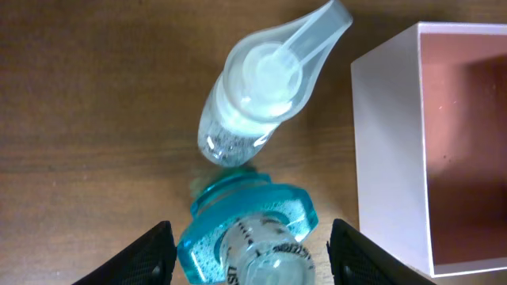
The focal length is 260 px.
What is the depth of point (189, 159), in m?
0.252
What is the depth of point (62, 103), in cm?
23.6
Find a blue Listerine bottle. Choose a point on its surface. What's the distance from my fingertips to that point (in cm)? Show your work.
Where the fingertips would meet: at (251, 234), depth ≈ 9.5 cm
Blue Listerine bottle: at (240, 248), depth ≈ 9.5 cm
Ahead = object depth − fingertip depth = 9.5 − 9.5 = 0.0 cm
Right of the fingertips ≈ -0.4 cm
Down from the fingertips ≈ 0.5 cm
Distance = √(ahead² + right² + down²) = √(0.0² + (-0.4)² + 0.5²) = 0.6 cm
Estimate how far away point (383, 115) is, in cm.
22.9
